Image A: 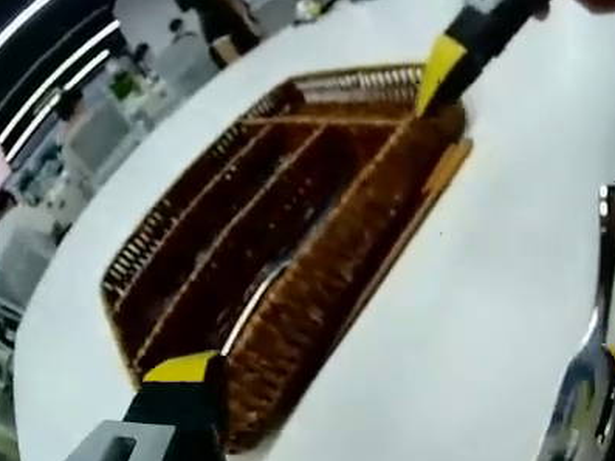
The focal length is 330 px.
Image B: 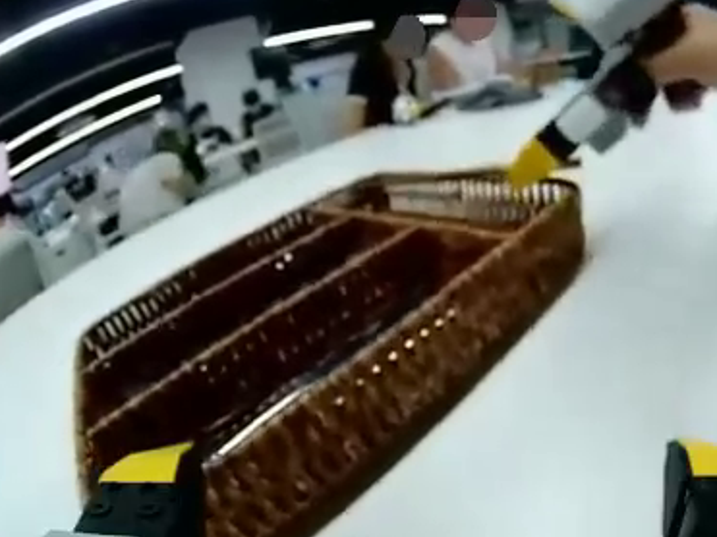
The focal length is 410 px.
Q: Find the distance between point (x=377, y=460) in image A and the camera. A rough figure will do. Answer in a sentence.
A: The depth at point (x=377, y=460) in image A is 135 millimetres.
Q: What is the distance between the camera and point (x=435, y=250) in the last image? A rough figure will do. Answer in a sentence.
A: The distance between the lens and point (x=435, y=250) in the last image is 284 millimetres.
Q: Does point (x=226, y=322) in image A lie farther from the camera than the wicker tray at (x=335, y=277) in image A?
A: Yep.
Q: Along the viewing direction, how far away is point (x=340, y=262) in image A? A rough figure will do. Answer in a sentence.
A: The camera is separated from point (x=340, y=262) in image A by 193 millimetres.
